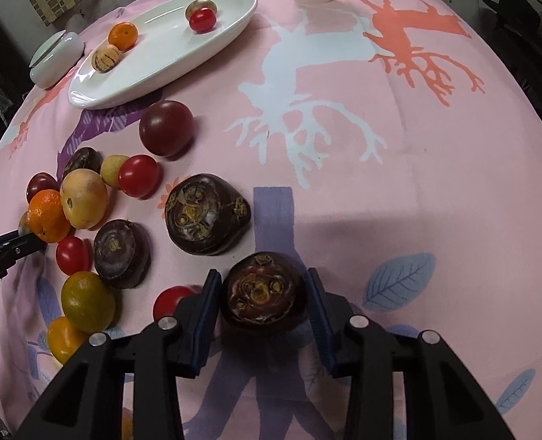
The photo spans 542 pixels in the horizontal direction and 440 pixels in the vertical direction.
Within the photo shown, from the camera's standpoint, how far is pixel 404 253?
121mm

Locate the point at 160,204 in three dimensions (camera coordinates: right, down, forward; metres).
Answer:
(-0.075, -0.010, 0.156)

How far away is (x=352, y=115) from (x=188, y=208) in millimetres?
123

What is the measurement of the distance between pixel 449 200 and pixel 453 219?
0.01 metres

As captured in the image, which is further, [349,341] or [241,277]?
[241,277]

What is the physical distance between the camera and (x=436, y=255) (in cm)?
11.6

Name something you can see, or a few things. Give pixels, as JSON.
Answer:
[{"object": "small red tomato", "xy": [171, 300]}, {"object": "dark water chestnut", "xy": [263, 292]}]

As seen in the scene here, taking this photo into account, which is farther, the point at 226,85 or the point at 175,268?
the point at 226,85

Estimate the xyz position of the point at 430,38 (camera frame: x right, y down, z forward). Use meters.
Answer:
(0.164, -0.183, 0.160)

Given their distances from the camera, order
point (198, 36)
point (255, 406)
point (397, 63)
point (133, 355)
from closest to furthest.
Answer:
point (133, 355)
point (255, 406)
point (397, 63)
point (198, 36)

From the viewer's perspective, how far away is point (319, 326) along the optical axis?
0.282 feet

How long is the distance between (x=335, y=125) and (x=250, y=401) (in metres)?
0.18

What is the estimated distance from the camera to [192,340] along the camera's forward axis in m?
0.07

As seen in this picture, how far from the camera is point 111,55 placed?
21.9 cm

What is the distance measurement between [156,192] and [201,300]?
0.334ft

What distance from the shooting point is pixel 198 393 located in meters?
0.11

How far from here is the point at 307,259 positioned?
13.2 centimetres

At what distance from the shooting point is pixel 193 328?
0.07 metres
